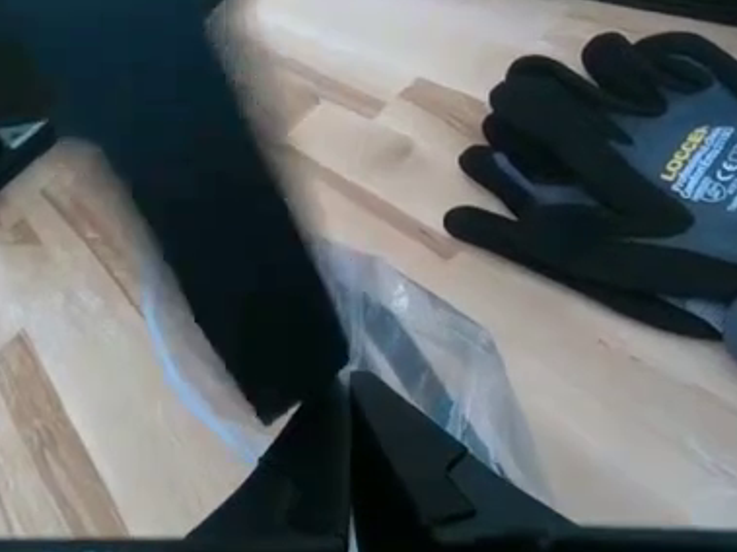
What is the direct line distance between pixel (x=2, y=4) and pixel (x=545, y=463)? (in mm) approximately 241 millimeters
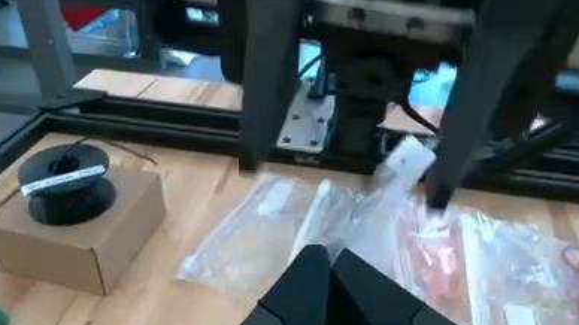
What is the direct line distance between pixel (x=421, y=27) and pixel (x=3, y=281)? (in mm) approximately 377 millimeters
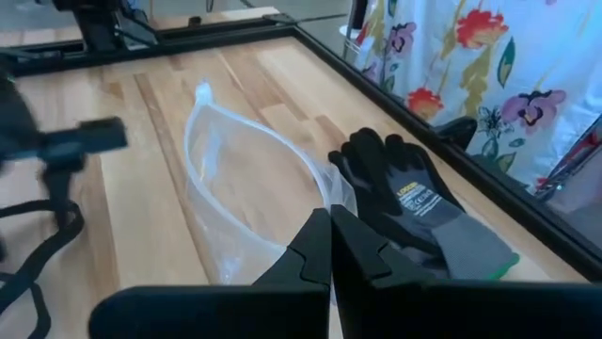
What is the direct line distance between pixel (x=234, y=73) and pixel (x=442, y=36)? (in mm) approximately 949 millimeters
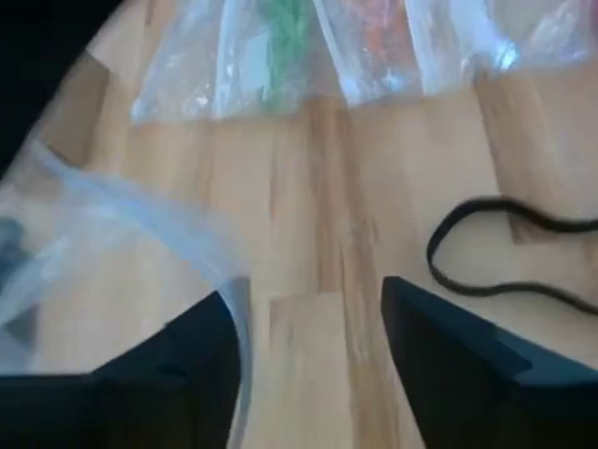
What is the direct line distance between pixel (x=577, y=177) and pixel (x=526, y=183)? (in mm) approximately 24 millimeters
